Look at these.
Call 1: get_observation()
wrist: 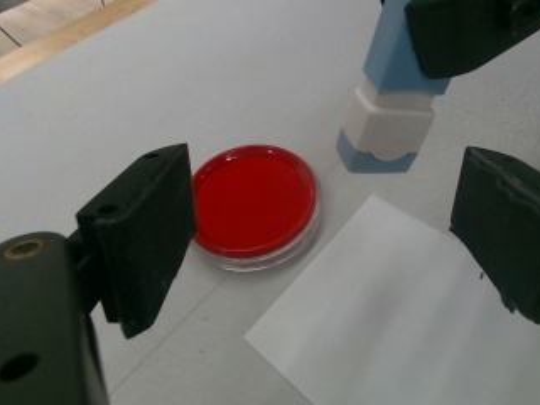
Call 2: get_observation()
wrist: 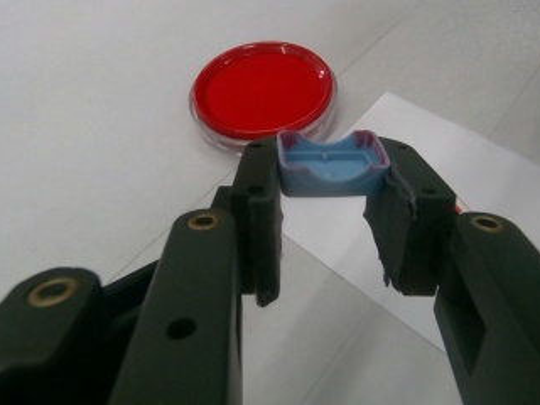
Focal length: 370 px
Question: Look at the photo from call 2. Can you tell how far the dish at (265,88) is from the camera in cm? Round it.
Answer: ~20 centimeters.

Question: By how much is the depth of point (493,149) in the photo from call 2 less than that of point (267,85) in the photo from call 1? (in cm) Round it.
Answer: 11 centimeters.

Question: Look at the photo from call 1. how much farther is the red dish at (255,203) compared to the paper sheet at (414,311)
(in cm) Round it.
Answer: ~4 centimeters.

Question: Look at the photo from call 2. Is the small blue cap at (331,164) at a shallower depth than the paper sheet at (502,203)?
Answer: Yes.

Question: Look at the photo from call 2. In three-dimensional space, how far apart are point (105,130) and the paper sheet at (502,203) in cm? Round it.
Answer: ~21 centimeters.

